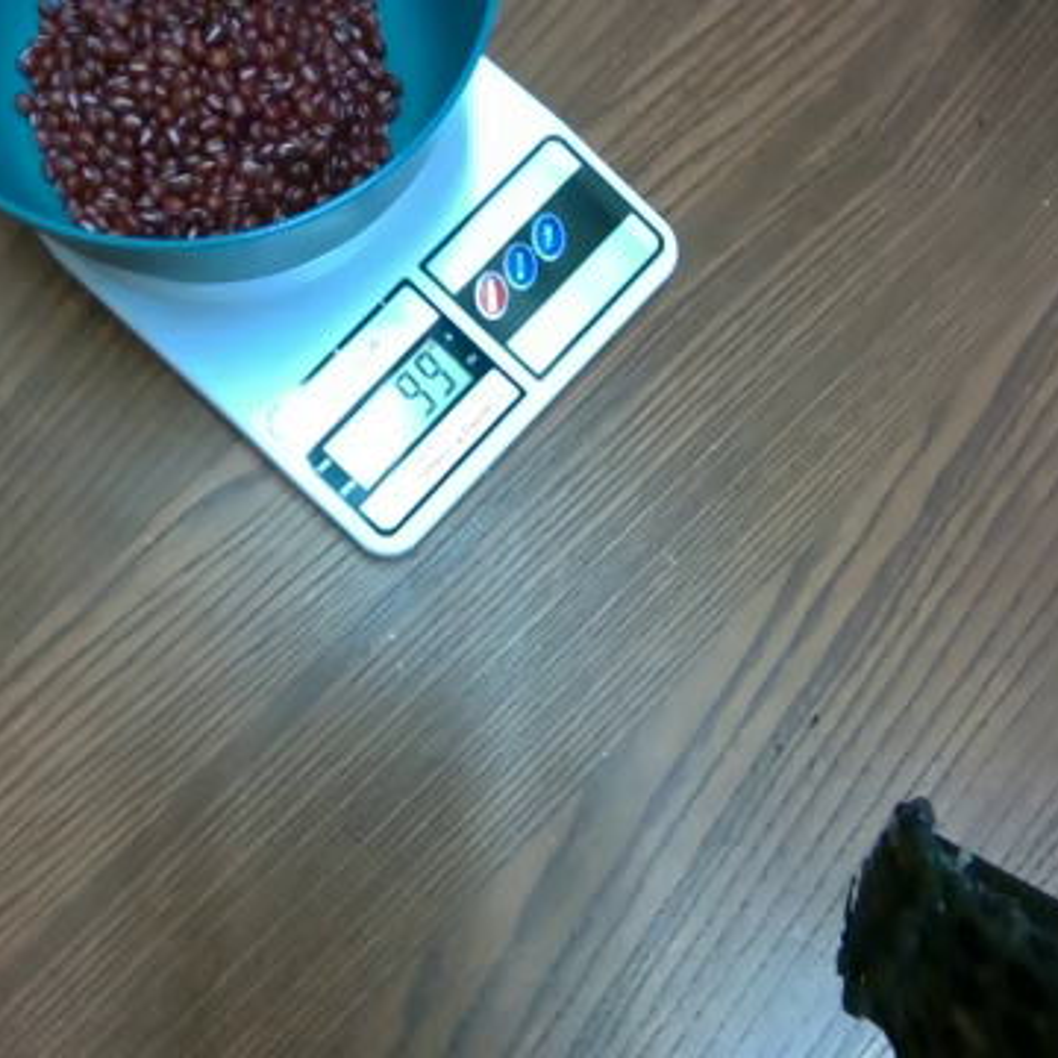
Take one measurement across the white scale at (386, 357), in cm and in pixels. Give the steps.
Real size ≈ 15.1 cm
Opposite edges: (220, 409), (524, 90)
Size in pixels = √((524 − 220)² + (409 − 90)²) = 441 px
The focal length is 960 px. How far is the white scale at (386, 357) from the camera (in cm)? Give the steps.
Distance from the camera = focal length × real size ÷ size in pixels = 960 × 15.1 ÷ 441 = 32.9 cm
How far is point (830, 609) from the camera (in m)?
0.32
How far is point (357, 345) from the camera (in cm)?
31.3
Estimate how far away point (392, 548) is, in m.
0.31
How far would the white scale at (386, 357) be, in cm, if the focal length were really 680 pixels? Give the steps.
Distance from the camera = focal length × real size ÷ size in pixels = 680 × 15.1 ÷ 441 = 23.3 cm
